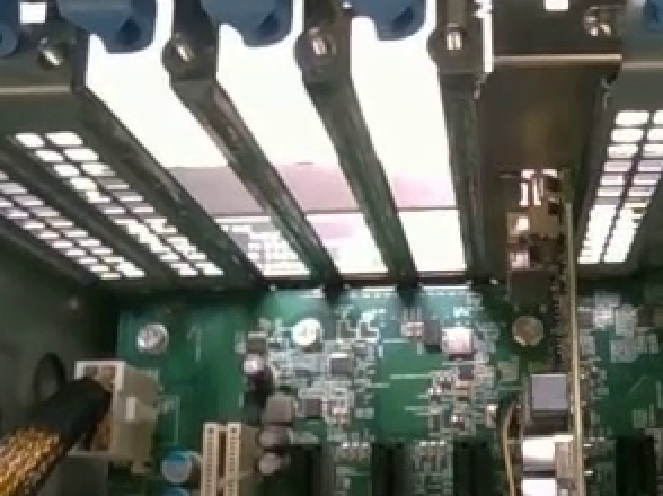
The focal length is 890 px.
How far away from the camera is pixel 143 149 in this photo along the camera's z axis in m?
0.168

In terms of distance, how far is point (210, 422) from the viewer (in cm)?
23.6

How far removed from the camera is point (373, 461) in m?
0.225

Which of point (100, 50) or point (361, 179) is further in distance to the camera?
point (361, 179)

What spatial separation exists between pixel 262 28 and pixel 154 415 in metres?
0.130

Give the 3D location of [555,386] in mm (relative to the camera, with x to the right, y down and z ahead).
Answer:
(41, 25, 157)

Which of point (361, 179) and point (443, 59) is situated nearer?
point (443, 59)

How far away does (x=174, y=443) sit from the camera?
0.236 meters

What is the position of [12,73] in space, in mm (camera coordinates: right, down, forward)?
(-48, -26, 147)

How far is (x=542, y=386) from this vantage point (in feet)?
0.518

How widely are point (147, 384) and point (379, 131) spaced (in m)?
0.108

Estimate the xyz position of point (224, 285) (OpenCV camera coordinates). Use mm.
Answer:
(-27, 10, 241)

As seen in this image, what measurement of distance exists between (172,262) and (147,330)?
29mm

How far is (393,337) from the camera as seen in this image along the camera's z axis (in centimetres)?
23.5

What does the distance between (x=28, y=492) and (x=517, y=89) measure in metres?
0.116

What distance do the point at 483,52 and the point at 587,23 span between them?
0.052ft

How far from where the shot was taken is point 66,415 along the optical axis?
18.2cm

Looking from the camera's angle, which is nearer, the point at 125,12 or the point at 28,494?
the point at 125,12

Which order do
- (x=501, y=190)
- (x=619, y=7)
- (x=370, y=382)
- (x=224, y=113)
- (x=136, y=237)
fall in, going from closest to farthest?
1. (x=619, y=7)
2. (x=224, y=113)
3. (x=501, y=190)
4. (x=136, y=237)
5. (x=370, y=382)

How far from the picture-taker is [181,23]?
0.141m

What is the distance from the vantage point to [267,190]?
184mm

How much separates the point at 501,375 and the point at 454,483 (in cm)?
3.1

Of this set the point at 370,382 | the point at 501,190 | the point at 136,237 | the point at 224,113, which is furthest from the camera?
the point at 370,382
